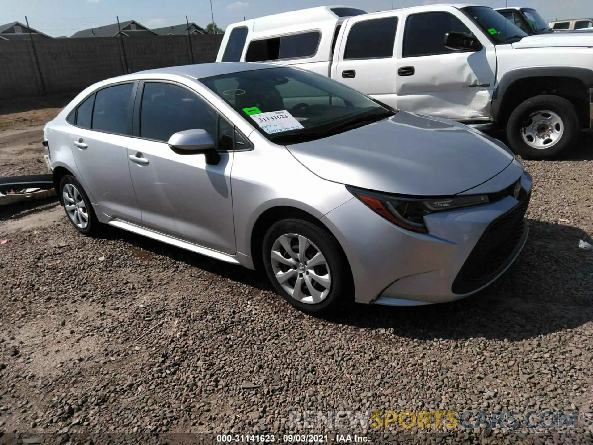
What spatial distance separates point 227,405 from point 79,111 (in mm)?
3524

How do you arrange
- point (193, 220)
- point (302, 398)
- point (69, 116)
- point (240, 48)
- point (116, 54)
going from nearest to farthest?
point (302, 398), point (193, 220), point (69, 116), point (240, 48), point (116, 54)

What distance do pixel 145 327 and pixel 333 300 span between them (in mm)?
1342

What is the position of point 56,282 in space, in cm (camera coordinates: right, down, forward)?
(-206, 52, 411)

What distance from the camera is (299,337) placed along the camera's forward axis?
3.04 m

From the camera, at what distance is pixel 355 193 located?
275 centimetres

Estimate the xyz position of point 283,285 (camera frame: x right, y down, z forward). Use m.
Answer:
(-0.09, 0.43, 3.25)

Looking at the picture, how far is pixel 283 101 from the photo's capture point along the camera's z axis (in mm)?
3732

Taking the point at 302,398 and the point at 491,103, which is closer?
the point at 302,398

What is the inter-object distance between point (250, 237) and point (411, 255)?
3.74 feet

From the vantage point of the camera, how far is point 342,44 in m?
7.03

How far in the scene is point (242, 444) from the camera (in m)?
2.31

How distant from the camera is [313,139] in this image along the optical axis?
3254 mm

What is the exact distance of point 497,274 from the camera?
2998mm

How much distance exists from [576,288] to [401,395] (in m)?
1.61

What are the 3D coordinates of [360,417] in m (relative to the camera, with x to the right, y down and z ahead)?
(0.32, 0.97, 2.38)

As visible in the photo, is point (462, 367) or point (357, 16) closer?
point (462, 367)

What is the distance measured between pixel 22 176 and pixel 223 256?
4369mm

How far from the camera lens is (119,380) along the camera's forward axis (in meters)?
2.81

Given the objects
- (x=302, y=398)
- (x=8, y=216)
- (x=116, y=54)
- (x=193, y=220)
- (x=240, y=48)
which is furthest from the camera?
(x=116, y=54)

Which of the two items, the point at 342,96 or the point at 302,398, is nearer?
the point at 302,398

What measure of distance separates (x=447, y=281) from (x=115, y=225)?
3.07m

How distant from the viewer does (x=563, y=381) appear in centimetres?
246
